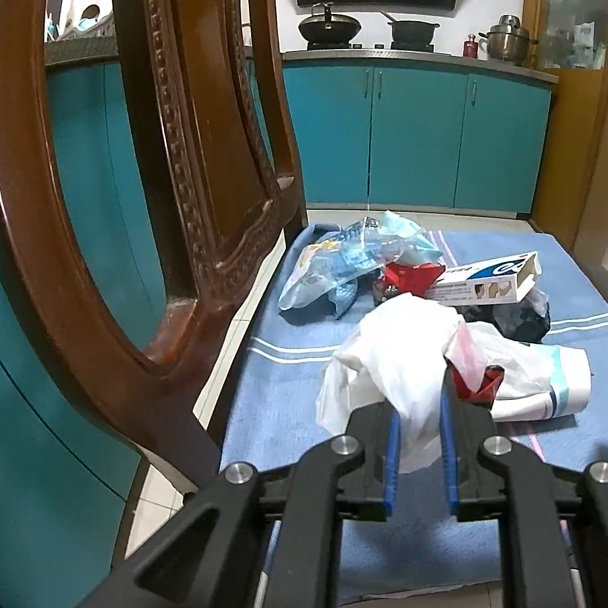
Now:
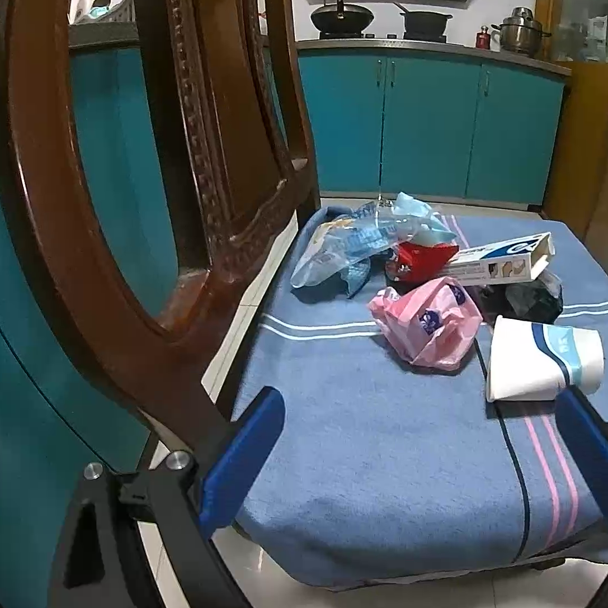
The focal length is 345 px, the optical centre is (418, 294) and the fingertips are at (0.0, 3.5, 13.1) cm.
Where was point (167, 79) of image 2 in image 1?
[148, 102]
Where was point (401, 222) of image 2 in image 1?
[387, 244]
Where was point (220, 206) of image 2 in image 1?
[205, 234]
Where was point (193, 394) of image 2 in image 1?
[185, 423]
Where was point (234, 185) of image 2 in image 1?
[218, 208]
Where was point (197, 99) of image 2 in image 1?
[180, 124]
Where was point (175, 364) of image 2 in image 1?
[165, 395]
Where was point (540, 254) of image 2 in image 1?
[526, 274]
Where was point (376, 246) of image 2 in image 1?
[363, 267]
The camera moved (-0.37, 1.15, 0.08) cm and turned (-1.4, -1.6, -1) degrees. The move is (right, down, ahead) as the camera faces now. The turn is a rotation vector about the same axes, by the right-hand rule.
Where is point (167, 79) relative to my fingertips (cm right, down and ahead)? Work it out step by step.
Same point in image 1: (148, 102)
Lens distortion: too large to triangulate
Depth by eye ≈ 13.7 cm
Right of the camera ≈ -15.4 cm
Down from the camera ≈ -13.3 cm
From the fingertips = (right, down, depth) - fingertips = (-15.4, -13.3, 13.7) - (0.0, 3.5, 13.1) = (-15.4, -16.8, 0.6) cm
Would closing now pinch that exact spot? no
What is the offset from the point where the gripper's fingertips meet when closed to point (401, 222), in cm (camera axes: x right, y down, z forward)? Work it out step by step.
Same point in image 1: (387, 244)
Lens distortion: small
Without the rotation = (387, 244) rotated by (1.4, 1.6, 1) degrees = (398, 235)
Shift in y = 235 - 222 = 13 px
Pixels from centre = 235 - 294 = -59 px
Depth = (focal length × move down - pixels from centre × move ahead) / shift = (345 × 1.15 - (-59) × 0.08) / 13 = (396.75 - (-4.72)) / 13 = 401.47 / 13 = 30.9 cm
Right of the camera ≈ -1.5 cm
Down from the camera ≈ -6.6 cm
From the fingertips = (right, down, depth) - fingertips = (-1.5, -6.6, 30.9) - (0.0, 3.5, 13.1) = (-1.5, -10.1, 17.8) cm
Would closing now pinch that exact spot? no
